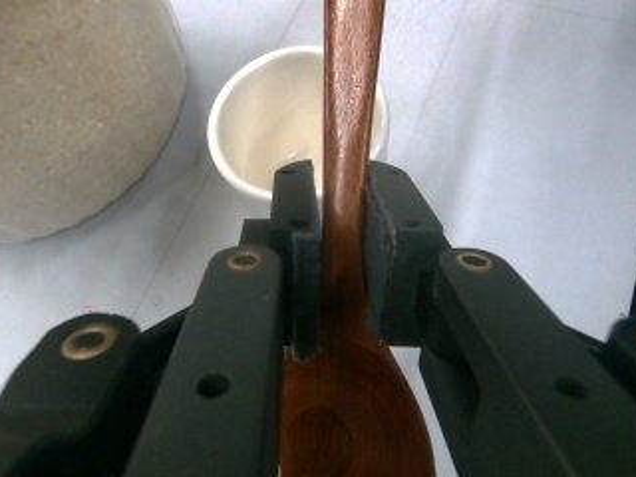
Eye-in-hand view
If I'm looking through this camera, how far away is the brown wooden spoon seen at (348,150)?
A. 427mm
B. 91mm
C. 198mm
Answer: B
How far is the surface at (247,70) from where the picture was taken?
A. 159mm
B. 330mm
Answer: A
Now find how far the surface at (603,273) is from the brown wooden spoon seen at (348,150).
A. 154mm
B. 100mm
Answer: A
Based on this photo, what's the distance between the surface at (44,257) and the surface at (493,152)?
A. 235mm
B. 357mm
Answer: A
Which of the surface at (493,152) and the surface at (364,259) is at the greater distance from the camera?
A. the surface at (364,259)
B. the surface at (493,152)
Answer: B
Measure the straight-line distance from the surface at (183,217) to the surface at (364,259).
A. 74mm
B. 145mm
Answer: B
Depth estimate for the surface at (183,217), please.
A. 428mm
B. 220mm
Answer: B
